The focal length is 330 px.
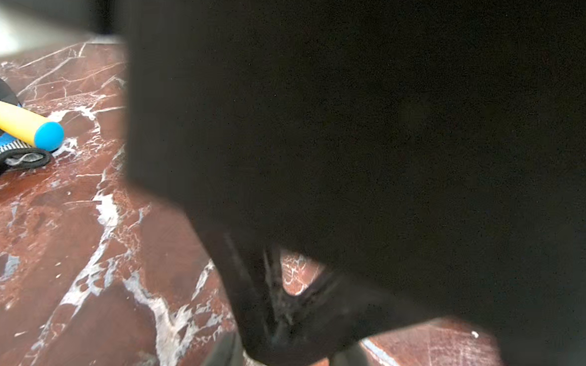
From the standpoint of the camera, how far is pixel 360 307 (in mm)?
74

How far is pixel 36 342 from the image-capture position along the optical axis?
0.590ft

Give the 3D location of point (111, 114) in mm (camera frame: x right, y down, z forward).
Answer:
(-183, -66, 329)

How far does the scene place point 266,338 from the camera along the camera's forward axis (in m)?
0.092

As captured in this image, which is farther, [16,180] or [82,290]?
[16,180]

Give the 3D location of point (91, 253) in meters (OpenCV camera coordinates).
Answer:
(-0.131, 0.042, 0.217)

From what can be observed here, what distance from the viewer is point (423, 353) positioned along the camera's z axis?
0.174m

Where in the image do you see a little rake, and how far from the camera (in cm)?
(11,120), 27.9 cm

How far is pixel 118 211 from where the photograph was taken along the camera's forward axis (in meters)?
0.241

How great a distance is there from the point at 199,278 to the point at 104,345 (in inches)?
2.18

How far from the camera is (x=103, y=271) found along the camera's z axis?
0.208 metres

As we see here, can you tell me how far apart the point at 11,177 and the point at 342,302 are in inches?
12.19

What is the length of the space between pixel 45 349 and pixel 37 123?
182 mm

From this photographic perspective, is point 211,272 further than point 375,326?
Yes

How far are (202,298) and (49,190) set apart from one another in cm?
16.1

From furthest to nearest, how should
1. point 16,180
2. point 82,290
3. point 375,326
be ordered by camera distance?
point 16,180 > point 82,290 > point 375,326

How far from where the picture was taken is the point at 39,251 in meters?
0.219

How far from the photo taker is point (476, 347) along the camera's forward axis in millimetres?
175
